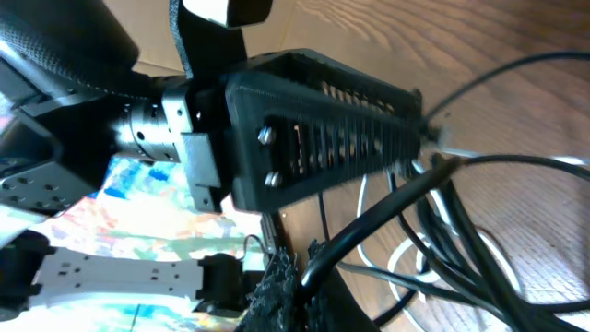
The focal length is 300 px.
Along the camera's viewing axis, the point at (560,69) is 199 mm out.
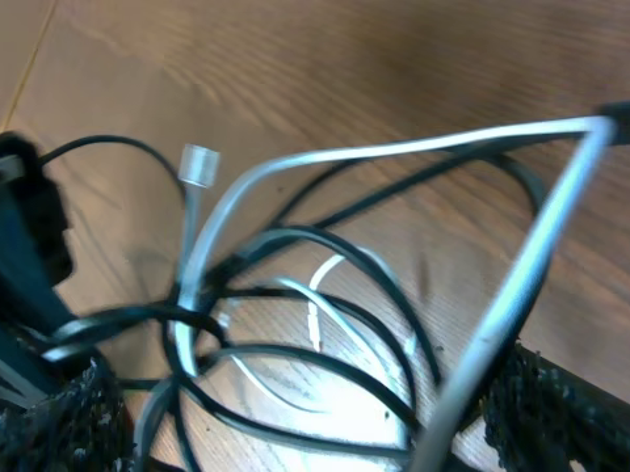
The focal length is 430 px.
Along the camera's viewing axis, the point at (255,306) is 421 mm out.
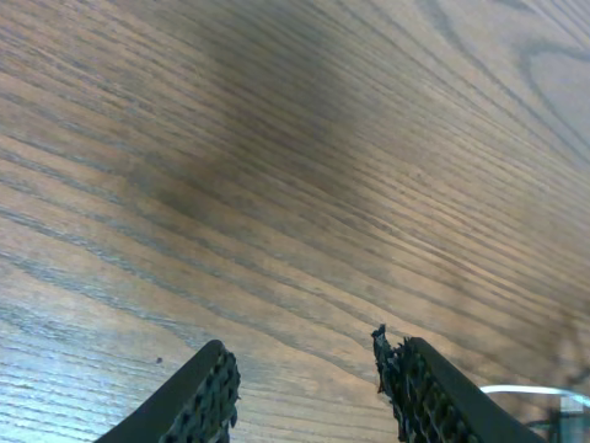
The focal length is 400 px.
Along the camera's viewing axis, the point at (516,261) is 251 mm out.
